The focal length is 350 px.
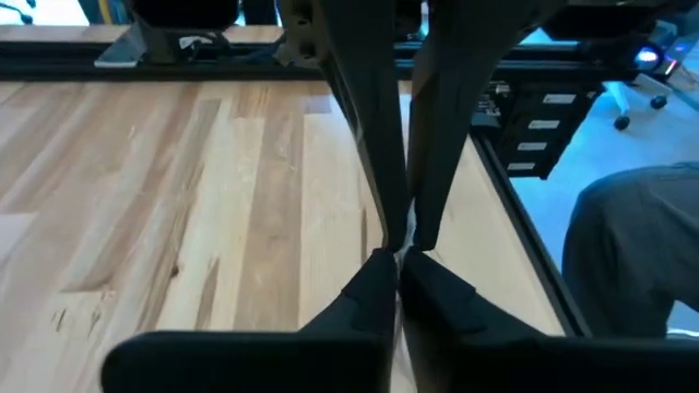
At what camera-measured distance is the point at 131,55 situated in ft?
1.473

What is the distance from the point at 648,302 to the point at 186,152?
61.6 cm

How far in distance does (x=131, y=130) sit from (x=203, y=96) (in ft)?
0.306

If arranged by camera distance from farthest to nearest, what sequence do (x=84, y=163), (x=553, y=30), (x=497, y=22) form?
1. (x=84, y=163)
2. (x=553, y=30)
3. (x=497, y=22)

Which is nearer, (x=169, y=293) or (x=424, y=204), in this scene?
(x=424, y=204)

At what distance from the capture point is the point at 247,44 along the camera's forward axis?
49.2 cm

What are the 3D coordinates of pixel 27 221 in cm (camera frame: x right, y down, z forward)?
(-27.4, 1.8, 29.6)

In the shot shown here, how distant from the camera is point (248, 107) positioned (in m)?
0.423

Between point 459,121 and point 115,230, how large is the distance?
302mm

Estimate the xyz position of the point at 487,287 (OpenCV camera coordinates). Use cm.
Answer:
(10.3, 6.7, 26.7)

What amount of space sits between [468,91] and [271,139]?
311 mm

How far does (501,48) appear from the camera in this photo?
97 millimetres

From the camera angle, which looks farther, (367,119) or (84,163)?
(84,163)

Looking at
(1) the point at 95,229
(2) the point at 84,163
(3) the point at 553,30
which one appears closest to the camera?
(3) the point at 553,30

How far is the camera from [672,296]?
46.1 cm

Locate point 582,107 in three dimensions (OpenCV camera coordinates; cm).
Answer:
(33.5, -13.5, 50.9)

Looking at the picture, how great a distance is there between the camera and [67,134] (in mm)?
377

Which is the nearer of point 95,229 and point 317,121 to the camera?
point 95,229

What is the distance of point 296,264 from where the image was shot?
0.909 ft

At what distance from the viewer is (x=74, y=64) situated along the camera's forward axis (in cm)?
44.4

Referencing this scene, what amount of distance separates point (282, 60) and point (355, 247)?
284mm

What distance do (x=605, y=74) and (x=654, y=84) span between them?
1836 millimetres

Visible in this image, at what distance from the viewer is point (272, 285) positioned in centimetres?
26.3
